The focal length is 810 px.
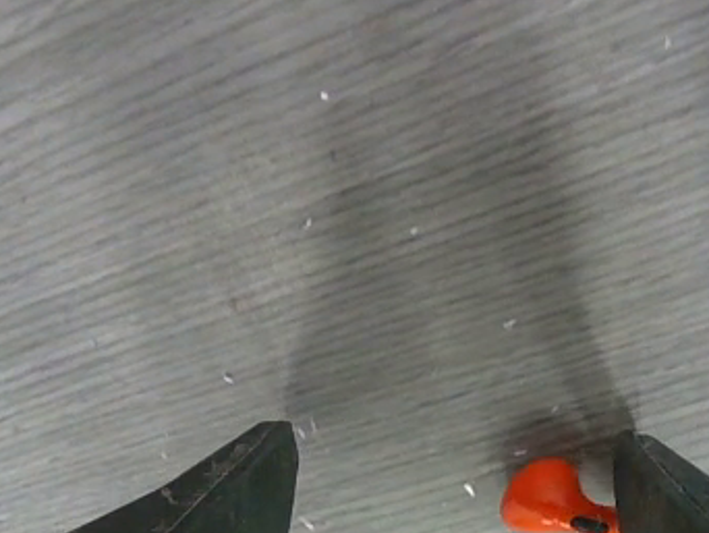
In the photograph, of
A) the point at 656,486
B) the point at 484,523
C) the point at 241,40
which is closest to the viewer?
the point at 656,486

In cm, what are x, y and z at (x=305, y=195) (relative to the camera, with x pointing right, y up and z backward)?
(-0.8, 1.1, -14.0)

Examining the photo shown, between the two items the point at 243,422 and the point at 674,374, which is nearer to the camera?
the point at 674,374

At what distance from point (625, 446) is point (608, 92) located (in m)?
0.060

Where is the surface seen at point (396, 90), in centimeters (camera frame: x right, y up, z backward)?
(0.7, 2.7, -13.1)

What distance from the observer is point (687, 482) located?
0.348ft

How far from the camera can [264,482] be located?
0.422ft

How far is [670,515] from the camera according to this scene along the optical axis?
0.337 feet

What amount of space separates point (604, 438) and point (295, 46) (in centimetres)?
8.7

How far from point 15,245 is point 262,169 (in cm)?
4.8

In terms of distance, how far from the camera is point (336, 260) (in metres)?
0.143

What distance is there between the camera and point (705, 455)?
0.469 ft

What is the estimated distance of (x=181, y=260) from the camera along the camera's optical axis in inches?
5.84

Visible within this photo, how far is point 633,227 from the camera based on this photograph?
0.429ft

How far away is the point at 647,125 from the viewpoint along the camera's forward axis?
0.125m

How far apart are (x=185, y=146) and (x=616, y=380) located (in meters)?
0.084

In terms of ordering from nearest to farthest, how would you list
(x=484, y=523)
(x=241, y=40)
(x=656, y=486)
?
(x=656, y=486) < (x=241, y=40) < (x=484, y=523)

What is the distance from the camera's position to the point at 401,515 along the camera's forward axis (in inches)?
6.29

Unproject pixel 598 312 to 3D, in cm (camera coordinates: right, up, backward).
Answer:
(4.2, -0.8, -13.7)

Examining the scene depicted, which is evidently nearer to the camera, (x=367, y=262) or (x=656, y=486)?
(x=656, y=486)

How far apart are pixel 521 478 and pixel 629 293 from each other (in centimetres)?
3.9

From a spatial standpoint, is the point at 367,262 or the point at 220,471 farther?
the point at 367,262

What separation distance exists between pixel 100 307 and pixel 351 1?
71 millimetres
